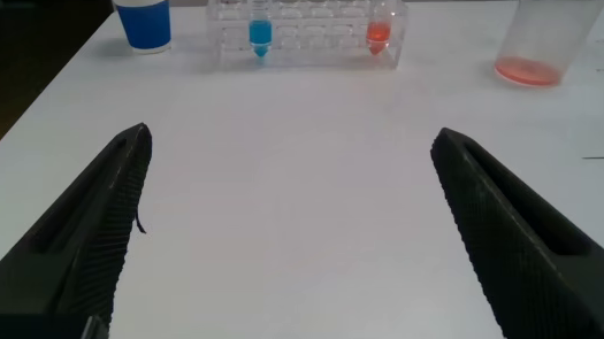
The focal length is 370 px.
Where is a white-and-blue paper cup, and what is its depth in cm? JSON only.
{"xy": [144, 5], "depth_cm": 46.9}
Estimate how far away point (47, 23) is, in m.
2.656
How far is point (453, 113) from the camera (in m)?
0.392
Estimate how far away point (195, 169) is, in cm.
33.3
